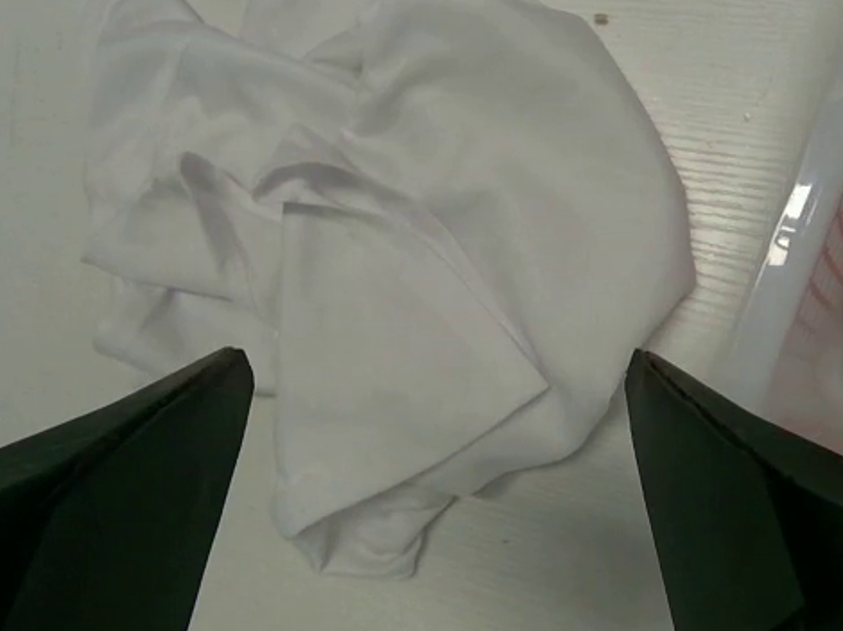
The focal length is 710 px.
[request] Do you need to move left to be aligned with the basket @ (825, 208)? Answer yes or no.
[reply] No
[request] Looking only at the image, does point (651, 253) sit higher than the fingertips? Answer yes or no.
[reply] Yes.
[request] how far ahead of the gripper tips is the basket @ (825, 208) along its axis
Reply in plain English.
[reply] The approach-axis offset between the TCP and the basket @ (825, 208) is 49 millimeters.
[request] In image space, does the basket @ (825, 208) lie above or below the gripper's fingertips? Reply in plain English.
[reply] In the 2D image, the basket @ (825, 208) is above the gripper's fingertips.
